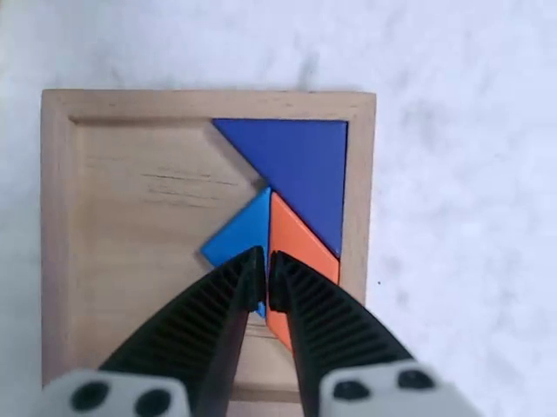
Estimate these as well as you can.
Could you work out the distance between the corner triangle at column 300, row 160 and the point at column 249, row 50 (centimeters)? ~4.7 centimeters.
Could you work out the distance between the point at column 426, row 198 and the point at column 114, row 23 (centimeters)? ~13.4 centimeters.
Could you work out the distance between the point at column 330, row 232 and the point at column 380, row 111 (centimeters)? ~4.9 centimeters.
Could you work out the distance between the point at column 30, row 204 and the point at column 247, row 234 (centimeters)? ~8.6 centimeters.
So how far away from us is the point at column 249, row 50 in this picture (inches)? ~5.8 inches.
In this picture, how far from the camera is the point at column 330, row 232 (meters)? ~0.138 meters.
